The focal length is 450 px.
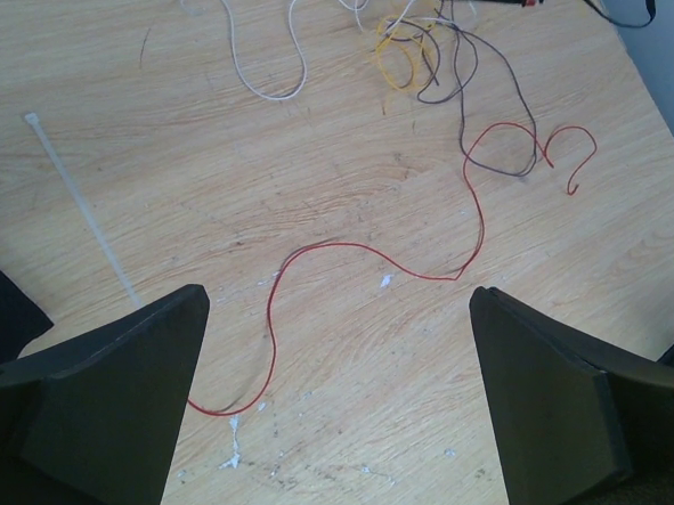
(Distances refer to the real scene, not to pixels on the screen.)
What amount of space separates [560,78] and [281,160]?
408 millimetres

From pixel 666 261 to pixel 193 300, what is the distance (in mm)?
652

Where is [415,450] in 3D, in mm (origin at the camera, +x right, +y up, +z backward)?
(72, -180, -406)

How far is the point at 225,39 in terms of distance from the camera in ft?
1.381

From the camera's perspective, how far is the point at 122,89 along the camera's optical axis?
377 mm

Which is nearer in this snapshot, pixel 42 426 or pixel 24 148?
pixel 42 426

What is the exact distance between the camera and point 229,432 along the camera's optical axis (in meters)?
0.354

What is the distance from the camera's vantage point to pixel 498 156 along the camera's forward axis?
20.25 inches

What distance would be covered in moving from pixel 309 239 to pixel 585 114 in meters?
0.428

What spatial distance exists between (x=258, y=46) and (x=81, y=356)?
413 mm

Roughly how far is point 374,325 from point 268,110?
0.227 meters

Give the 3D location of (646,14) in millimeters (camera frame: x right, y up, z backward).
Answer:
(472, 364, -672)

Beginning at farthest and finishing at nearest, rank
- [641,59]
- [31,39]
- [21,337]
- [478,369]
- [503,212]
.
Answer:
1. [641,59]
2. [503,212]
3. [478,369]
4. [31,39]
5. [21,337]

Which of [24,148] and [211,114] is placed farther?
[211,114]

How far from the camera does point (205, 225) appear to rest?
0.380m

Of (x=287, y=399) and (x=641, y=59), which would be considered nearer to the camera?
(x=287, y=399)

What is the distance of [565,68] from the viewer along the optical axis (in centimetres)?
58.6

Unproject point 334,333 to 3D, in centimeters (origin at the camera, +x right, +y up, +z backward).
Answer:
(-0.2, -7.2, -40.1)

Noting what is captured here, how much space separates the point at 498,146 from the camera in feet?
1.697

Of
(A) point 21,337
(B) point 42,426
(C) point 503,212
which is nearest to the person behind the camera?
(B) point 42,426

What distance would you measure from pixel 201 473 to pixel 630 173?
0.618 meters

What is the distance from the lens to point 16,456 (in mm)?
63

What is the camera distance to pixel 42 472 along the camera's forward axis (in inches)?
2.74
